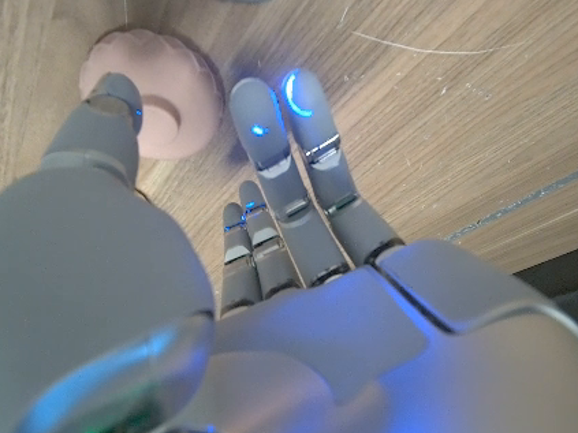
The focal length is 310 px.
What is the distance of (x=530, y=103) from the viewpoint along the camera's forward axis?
23.7 cm

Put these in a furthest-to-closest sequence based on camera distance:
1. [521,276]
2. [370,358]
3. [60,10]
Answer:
[521,276]
[60,10]
[370,358]

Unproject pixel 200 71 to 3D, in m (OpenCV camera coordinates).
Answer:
(-0.047, -0.070, 0.159)

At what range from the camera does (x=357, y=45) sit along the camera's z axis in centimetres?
17.7

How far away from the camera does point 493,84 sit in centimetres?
21.6

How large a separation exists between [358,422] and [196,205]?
23.6 centimetres

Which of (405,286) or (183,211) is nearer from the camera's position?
(405,286)

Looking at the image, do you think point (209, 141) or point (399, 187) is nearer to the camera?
point (209, 141)

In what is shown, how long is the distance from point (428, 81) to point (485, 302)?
0.177 metres

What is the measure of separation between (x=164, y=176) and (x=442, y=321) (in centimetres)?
21.6

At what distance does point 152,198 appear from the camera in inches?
9.81

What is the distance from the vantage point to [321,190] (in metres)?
0.120

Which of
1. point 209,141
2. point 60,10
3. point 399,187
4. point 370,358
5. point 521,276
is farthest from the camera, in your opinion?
point 521,276

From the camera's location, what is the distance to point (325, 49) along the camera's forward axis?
0.176 meters

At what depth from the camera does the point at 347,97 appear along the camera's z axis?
0.670 feet

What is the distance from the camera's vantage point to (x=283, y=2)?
0.152 meters

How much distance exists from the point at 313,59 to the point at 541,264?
571mm

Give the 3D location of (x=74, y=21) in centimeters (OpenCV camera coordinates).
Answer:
(-10.3, -8.6, 14.2)

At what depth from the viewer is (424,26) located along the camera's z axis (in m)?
0.175

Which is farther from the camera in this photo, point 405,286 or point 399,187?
point 399,187

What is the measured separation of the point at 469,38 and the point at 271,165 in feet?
0.511

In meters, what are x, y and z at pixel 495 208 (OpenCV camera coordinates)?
(0.232, -0.008, 0.357)
